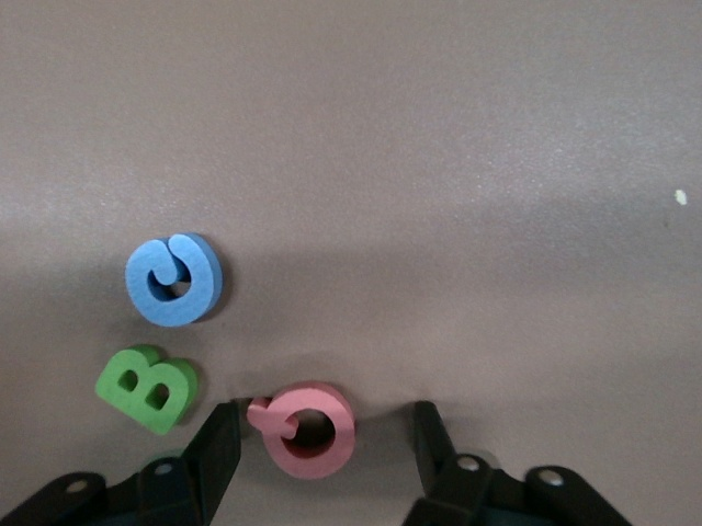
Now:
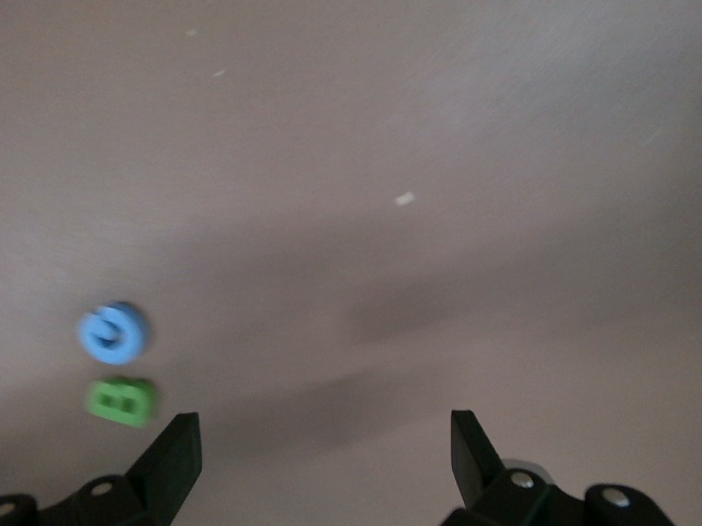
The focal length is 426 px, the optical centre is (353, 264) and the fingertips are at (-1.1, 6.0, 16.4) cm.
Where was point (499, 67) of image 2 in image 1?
out of view
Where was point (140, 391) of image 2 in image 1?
[181, 376]
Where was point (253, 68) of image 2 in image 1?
out of view
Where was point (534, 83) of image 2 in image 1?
out of view
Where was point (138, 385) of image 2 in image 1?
[181, 366]
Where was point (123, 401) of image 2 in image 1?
[152, 387]
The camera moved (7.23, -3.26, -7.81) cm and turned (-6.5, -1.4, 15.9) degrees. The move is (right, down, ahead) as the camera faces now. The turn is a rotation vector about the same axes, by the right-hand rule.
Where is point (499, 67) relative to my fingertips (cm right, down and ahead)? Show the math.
Match in image 1: out of view, so can't triangulate
Estimated depth ≈ 19.7 cm
Right of the camera = (x − centre x) × depth ÷ focal length = (499 − 353) × 19.7 ÷ 426 = 6.8 cm
Down from the camera = (y − centre y) × depth ÷ focal length = (67 − 264) × 19.7 ÷ 426 = -9.1 cm
From the fingertips = (right, down, depth) − fingertips = (6.8, -9.1, 19.7) − (-1.1, 6.0, 16.4) = (7.9, -15.1, 3.3) cm
Between the fingers? no
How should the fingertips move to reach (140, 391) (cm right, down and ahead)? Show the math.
Match in image 1: (181, 376)
Lens distortion: small
Without the rotation = (181, 376) rotated by (6.5, 1.4, -15.9) degrees = (227, 365)
Parallax in x = 227 − 140 = 87 px
Pixels from centre = 227 − 353 = -126 px
Depth = (focal length × move right − pixels from centre × move ahead) ÷ parallax = (426 × 7.23 − (-126) × (-7.81)) ÷ 87 = (3079.98 − 984.06) ÷ 87 = 2095.92 ÷ 87 = 24.1 cm
Right of the camera ≈ -12.2 cm
Down from the camera ≈ 7.3 cm
From the fingertips = (right, down, depth) − fingertips = (-12.2, 7.3, 24.1) − (-1.1, 6.0, 16.4) = (-11.1, 1.3, 7.7) cm
Between the fingers? no
